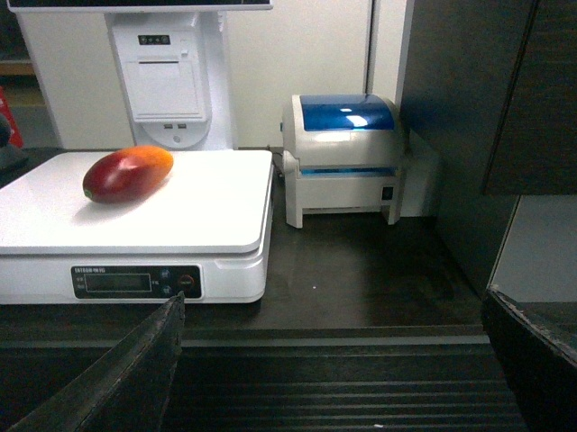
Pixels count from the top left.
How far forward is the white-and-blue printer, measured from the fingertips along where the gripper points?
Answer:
around 40.4 cm
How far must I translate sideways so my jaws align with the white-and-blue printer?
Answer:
right by 5.2 cm
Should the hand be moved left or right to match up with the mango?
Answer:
left
